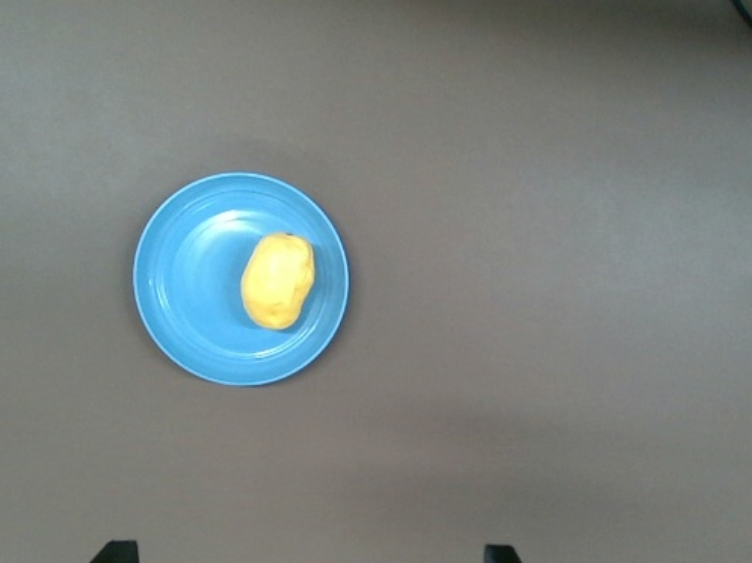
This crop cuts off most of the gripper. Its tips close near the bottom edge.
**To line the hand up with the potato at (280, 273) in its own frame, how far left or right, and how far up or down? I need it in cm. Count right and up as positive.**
-5.3, 8.1

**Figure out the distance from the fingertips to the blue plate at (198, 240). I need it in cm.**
44.0

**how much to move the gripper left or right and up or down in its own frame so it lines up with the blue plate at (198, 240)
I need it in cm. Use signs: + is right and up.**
-13.4, 11.2

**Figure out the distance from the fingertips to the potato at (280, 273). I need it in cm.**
38.0

